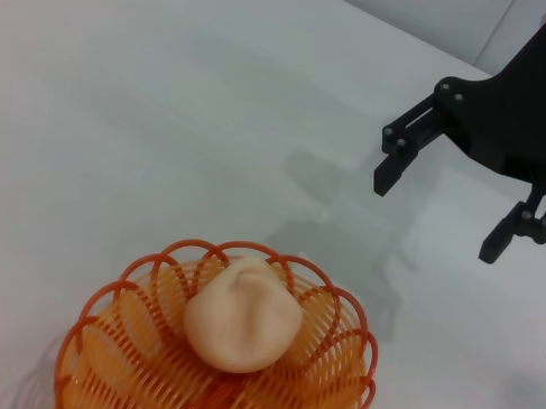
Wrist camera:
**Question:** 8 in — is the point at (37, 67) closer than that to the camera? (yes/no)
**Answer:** No.

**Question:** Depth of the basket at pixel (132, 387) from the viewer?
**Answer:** Around 13.8 in.

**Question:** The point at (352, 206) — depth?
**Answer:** Around 21.6 in.

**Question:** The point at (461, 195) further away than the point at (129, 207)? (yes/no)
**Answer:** Yes.

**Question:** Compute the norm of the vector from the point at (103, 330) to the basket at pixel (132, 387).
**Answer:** Around 1.4 in.

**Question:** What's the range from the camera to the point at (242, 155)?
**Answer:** Around 21.3 in.

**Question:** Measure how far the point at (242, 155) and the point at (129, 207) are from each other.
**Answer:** Around 5.1 in.

